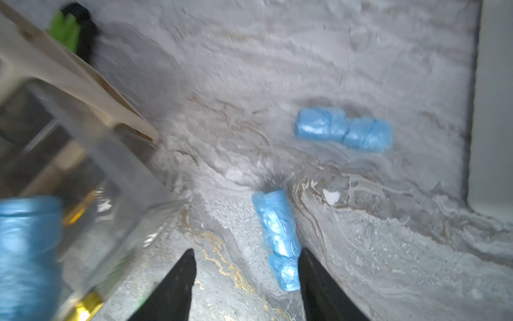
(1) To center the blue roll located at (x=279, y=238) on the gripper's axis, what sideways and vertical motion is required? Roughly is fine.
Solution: Right 3 centimetres, then down 7 centimetres
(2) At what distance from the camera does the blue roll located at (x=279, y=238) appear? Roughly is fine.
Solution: About 20 centimetres
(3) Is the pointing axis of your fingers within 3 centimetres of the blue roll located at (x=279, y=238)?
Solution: No
